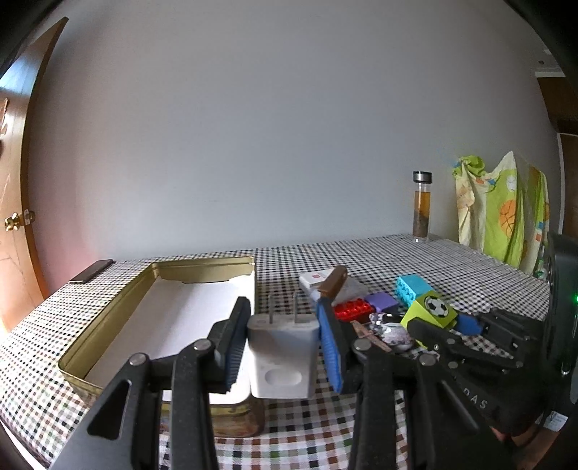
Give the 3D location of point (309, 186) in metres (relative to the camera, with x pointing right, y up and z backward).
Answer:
(0.073, 0.165, -0.584)

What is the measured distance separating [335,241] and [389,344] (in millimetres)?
457

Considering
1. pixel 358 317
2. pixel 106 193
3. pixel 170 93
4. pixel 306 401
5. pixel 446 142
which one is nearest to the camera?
pixel 306 401

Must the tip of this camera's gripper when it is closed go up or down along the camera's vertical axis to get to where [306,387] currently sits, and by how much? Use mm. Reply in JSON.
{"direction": "down", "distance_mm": 39}

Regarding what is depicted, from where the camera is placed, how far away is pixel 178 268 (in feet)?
1.21

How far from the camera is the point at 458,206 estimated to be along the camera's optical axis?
0.62 metres

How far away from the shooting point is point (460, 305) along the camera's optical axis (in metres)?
0.25

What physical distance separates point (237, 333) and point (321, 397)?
0.13 meters

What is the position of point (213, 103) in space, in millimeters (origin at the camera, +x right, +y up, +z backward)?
(-187, 387, -484)

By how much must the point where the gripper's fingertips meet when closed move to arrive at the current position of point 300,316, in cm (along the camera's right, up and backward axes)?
(0.9, 0.0, 2.2)

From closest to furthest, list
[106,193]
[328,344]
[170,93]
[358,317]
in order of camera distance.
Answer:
[328,344] → [358,317] → [170,93] → [106,193]

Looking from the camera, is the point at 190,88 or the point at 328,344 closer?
the point at 328,344

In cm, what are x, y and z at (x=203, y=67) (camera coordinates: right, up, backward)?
(-22.5, 51.0, -44.4)

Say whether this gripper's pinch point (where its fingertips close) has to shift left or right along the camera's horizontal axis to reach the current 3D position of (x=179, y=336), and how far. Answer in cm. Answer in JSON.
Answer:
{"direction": "left", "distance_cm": 12.6}

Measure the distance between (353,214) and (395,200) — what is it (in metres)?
0.16

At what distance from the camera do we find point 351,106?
53.4 cm

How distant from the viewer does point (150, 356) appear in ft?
0.63

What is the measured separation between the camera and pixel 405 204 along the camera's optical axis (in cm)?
64.0

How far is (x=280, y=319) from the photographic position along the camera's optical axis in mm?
106

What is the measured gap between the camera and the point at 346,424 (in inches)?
5.02

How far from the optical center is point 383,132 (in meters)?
0.57

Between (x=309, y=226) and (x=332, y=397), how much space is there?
49.4cm

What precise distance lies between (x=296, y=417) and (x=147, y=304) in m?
0.27

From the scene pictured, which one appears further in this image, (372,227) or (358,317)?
(372,227)

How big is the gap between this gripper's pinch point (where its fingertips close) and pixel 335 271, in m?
0.19

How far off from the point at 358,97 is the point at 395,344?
65.4 centimetres
